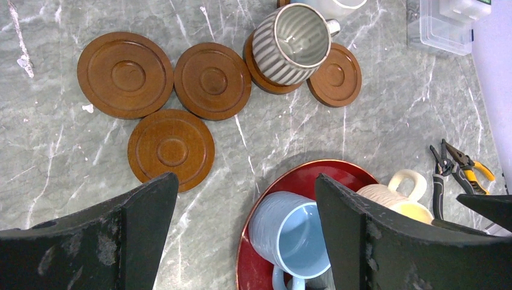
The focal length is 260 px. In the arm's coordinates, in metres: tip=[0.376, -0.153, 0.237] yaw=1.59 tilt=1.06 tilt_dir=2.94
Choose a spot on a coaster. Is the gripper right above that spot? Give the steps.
Coaster: at (212, 75)
Going straight down, the gripper lands at: (191, 178)
Offset right in the picture ~ 0.021 m
Offset up in the picture ~ 0.145 m
Picture right, in the arm's axes = (cos(yaw), sin(yaw)) = (cos(1.59), sin(1.59)) = (-0.019, 1.000)
Picture up, in the arm's axes = (-sin(yaw), cos(yaw)) = (-1.000, -0.019)
Move = offset right * picture right + offset up * picture up = 0.021 * (-0.019, 1.000) + 0.145 * (-1.000, -0.019) = (-0.145, 0.018) m
New position = tip + move = (0.376, -0.153) + (-0.145, 0.018) = (0.231, -0.135) m
Distance to move = sqrt((-0.145)**2 + 0.018**2) = 0.146 m
Lined up (within 0.02 m)? 0.146 >= 0.02, so no
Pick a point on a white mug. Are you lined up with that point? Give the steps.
White mug: at (294, 33)
Going straight down, the gripper lands at: (191, 178)
Offset right in the picture ~ 0.129 m
Offset up in the picture ~ 0.209 m
Picture right, in the arm's axes = (cos(yaw), sin(yaw)) = (cos(1.59), sin(1.59)) = (-0.019, 1.000)
Picture up, in the arm's axes = (-sin(yaw), cos(yaw)) = (-1.000, -0.019)
Move = offset right * picture right + offset up * picture up = 0.129 * (-0.019, 1.000) + 0.209 * (-1.000, -0.019) = (-0.211, 0.125) m
New position = tip + move = (0.376, -0.153) + (-0.211, 0.125) = (0.165, -0.028) m
Distance to move = sqrt((-0.211)**2 + 0.125**2) = 0.245 m
Lined up (within 0.02 m)? 0.245 >= 0.02, so no
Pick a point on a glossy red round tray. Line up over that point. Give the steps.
Glossy red round tray: at (296, 181)
Going straight down, the gripper lands at: (191, 178)
Offset right in the picture ~ 0.159 m
Offset up in the picture ~ -0.002 m
Picture right, in the arm's axes = (cos(yaw), sin(yaw)) = (cos(1.59), sin(1.59)) = (-0.019, 1.000)
Picture up, in the arm's axes = (-sin(yaw), cos(yaw)) = (-1.000, -0.019)
Move = offset right * picture right + offset up * picture up = 0.159 * (-0.019, 1.000) + (-0.002) * (-1.000, -0.019) = (-0.001, 0.159) m
New position = tip + move = (0.376, -0.153) + (-0.001, 0.159) = (0.375, 0.006) m
Distance to move = sqrt((-0.001)**2 + 0.159**2) = 0.159 m
Lined up before moving (within 0.02 m)? 0.159 >= 0.02, so no
